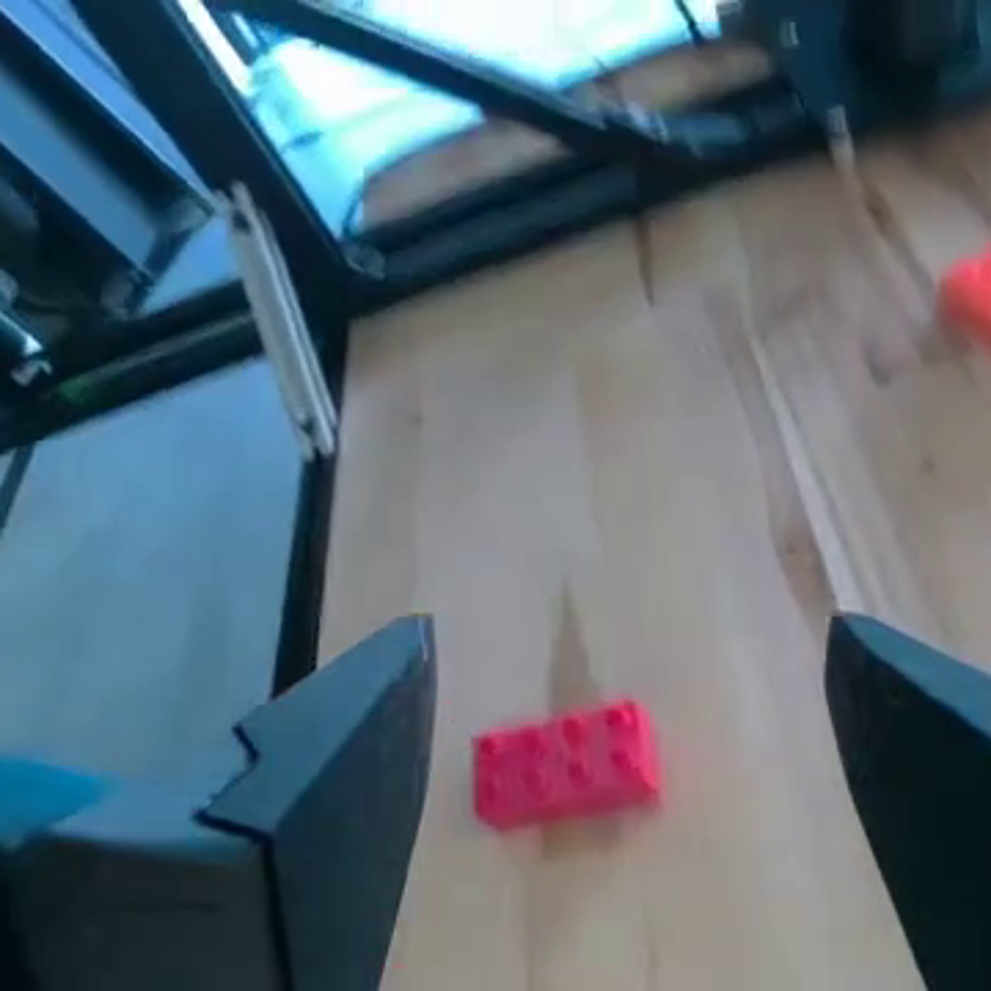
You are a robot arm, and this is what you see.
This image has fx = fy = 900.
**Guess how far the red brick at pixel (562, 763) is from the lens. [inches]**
~12.2 inches

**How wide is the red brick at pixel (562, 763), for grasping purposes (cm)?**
~3.6 centimetres

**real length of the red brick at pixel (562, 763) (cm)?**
~6.6 centimetres

